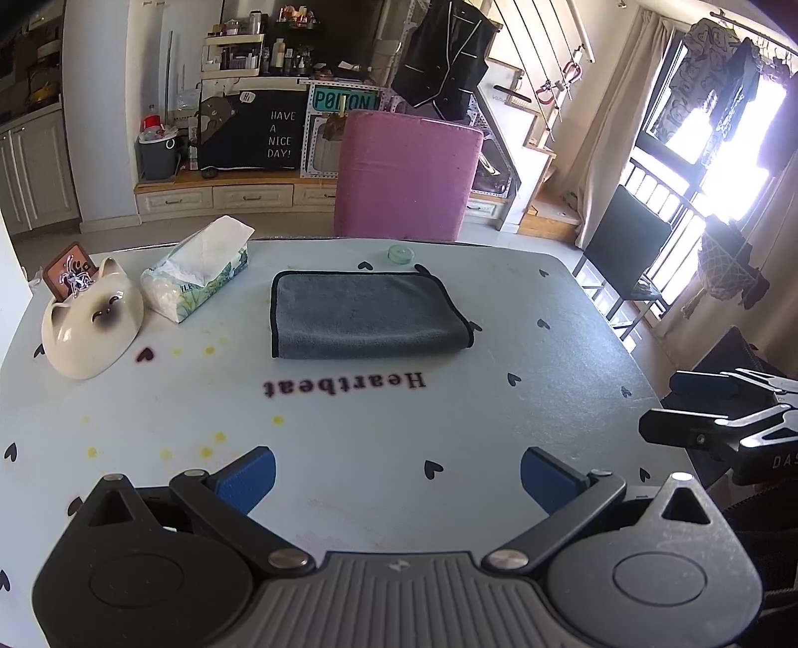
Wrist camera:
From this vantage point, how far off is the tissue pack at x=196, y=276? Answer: 18.9in
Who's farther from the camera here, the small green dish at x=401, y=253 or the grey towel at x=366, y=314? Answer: the small green dish
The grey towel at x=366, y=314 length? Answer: 11.7in
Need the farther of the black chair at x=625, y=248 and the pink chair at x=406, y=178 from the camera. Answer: the pink chair
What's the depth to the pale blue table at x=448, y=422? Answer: 19.1in
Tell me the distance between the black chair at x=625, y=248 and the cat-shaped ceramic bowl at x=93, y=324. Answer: 77.9in
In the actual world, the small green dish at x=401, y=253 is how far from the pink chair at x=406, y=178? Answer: 53.0in
